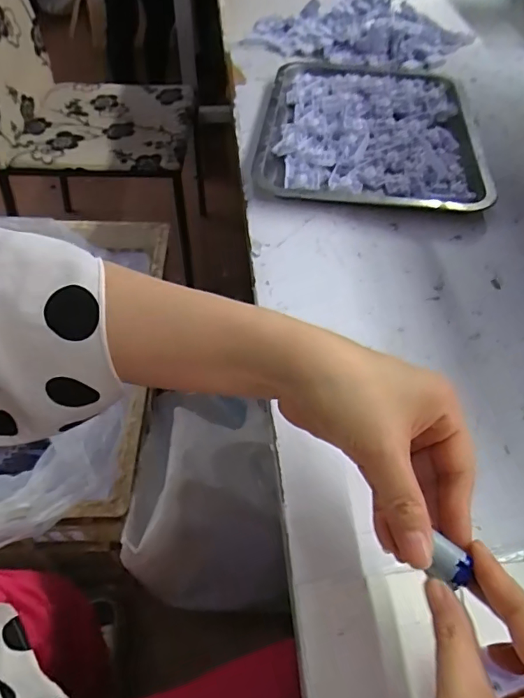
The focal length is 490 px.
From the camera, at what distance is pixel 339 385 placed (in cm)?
23.1

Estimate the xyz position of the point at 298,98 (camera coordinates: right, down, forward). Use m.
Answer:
(0.050, -0.343, 0.668)

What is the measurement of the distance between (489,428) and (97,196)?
112.3 centimetres

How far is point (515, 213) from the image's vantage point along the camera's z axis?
1.724 feet

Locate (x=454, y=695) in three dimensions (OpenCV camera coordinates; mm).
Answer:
(73, 132, 185)

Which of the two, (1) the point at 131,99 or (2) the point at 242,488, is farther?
(1) the point at 131,99

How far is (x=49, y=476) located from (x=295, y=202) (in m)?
0.457

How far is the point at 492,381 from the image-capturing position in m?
0.386

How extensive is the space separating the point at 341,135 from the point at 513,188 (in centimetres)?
20.9

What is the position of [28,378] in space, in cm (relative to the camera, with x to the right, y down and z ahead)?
(-13.9, 1.8, 29.1)

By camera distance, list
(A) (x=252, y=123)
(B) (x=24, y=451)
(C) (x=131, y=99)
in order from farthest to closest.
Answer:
(C) (x=131, y=99)
(B) (x=24, y=451)
(A) (x=252, y=123)

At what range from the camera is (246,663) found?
19.25 inches

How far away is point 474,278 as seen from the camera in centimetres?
46.1

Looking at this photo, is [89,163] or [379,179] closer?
[379,179]

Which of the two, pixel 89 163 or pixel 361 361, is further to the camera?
pixel 89 163

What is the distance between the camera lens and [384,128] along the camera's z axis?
0.621 m

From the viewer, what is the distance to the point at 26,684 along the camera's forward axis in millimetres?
372

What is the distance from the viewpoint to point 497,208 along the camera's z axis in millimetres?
523

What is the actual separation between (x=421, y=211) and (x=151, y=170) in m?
0.824

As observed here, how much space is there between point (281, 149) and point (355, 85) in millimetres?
211

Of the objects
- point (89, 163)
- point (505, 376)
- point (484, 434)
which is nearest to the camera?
point (484, 434)

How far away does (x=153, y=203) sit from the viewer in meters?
1.238

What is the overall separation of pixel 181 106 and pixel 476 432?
50.75 inches
